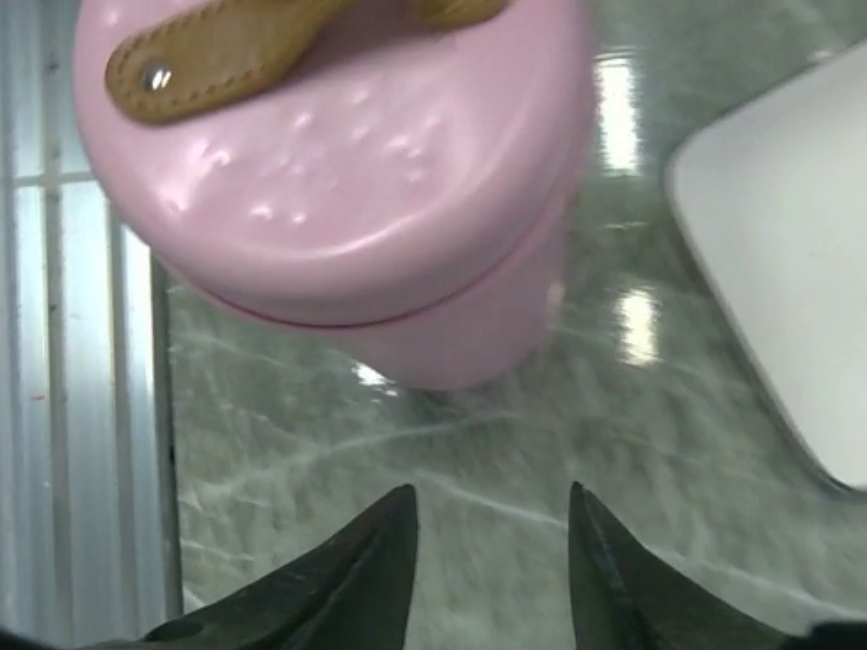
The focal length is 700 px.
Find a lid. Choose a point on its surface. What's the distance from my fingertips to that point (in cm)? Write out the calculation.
Where the fingertips would meet: at (489, 504), depth ~ 14.9 cm
Lid: at (345, 198), depth ~ 13.1 cm
Ahead = object depth - fingertip depth = 13.1 - 14.9 = -1.8 cm
Right of the fingertips ~ -2.6 cm
Down from the fingertips ~ -6.0 cm
Total distance = sqrt(ahead**2 + right**2 + down**2) = sqrt((-1.8)**2 + (-2.6)**2 + (-6.0)**2) = 6.8 cm
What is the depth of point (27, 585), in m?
0.30
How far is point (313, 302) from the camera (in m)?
0.14
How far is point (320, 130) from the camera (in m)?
0.13
